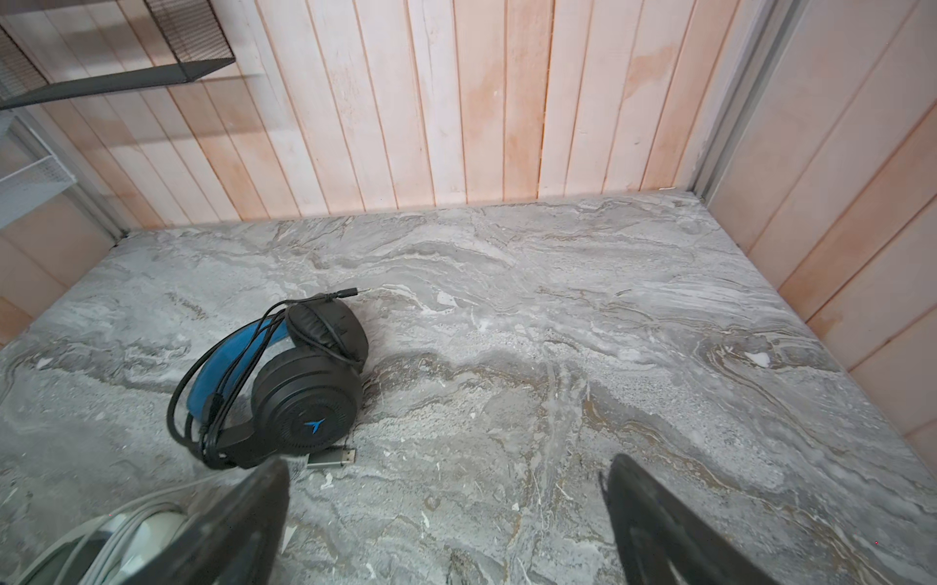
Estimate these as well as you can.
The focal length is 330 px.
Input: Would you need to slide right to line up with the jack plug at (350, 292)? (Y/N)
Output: N.
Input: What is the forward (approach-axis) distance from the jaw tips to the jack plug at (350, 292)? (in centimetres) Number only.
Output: 25.1
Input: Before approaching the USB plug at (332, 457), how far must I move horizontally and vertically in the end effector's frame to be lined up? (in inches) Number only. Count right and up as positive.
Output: (-4.4, -8.2)
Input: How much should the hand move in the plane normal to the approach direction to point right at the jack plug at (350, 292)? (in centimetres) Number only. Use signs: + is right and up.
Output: (-9.8, -7.7)
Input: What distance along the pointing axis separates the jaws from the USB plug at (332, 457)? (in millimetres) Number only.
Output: 165
